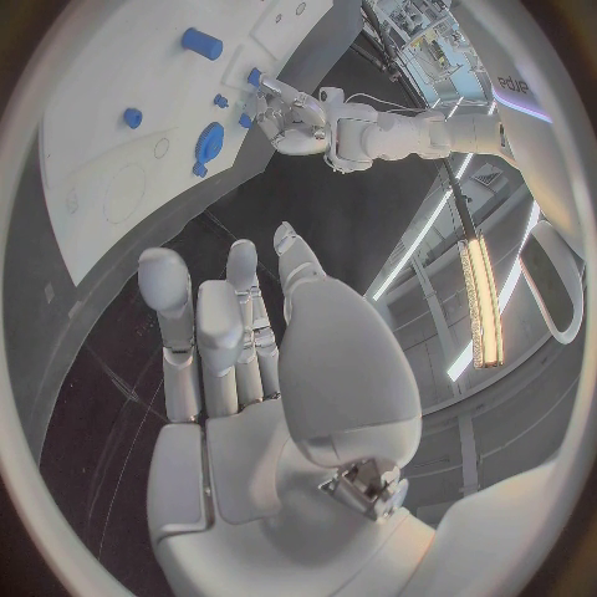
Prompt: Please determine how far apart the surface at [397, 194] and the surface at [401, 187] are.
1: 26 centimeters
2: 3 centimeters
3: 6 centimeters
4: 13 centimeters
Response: 3

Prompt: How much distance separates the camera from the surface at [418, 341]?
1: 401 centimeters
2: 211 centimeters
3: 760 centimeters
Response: 2

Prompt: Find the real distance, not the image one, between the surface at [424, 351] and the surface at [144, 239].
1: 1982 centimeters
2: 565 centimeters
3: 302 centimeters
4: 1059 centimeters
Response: 3

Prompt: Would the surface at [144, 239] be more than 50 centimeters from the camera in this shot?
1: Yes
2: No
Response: 2

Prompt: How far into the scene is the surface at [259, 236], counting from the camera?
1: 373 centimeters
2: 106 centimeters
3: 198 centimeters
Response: 2

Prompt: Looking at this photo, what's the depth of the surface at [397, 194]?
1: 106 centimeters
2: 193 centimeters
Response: 1

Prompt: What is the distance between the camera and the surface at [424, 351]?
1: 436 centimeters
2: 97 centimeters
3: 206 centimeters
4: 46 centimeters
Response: 3

